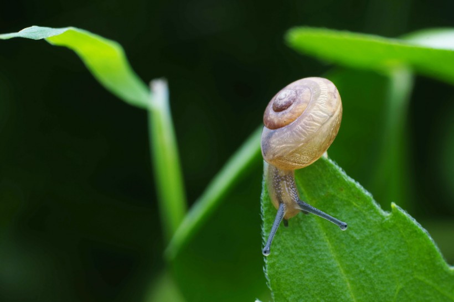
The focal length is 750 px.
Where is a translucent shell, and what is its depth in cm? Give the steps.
Pixel: (301, 123)
Endpoints: (274, 165), (328, 79)
Span in the image = √((328 - 274)² + (165 - 79)²) = 102 px
True span ≈ 1.1 cm
Distance from the camera = focal length × true span / span in the image = 750 × 1.1 / 102 = 8.1 cm
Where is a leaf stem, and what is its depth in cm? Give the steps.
Pixel: (165, 160)
Endpoints: (157, 79), (170, 237)
Span in the image = √((170 - 157)² + (237 - 79)²) = 159 px
True span ≈ 2.3 cm
Distance from the camera = focal length × true span / span in the image = 750 × 2.3 / 159 = 10.8 cm
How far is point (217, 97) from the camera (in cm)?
13.4
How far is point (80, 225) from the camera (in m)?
0.12
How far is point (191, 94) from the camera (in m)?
0.13
